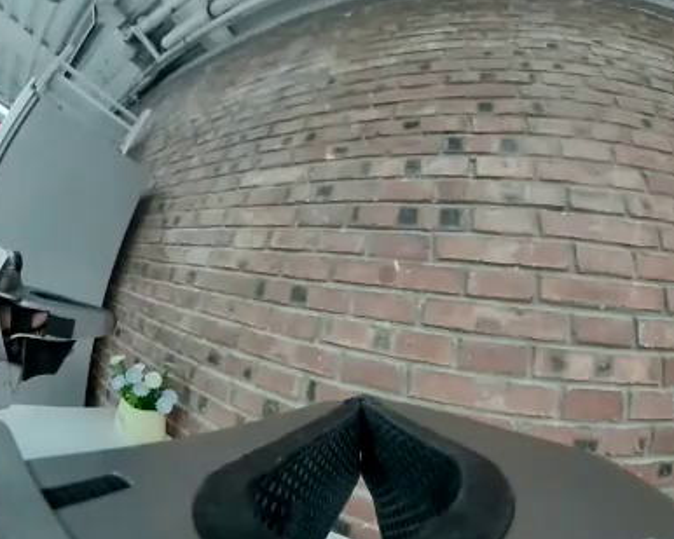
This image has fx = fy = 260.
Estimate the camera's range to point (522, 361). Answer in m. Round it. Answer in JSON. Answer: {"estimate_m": 0.33}
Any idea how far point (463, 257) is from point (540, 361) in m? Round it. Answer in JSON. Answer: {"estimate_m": 0.21}
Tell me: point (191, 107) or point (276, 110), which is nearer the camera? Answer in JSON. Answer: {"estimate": "point (276, 110)"}
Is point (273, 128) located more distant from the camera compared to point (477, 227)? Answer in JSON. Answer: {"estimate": true}
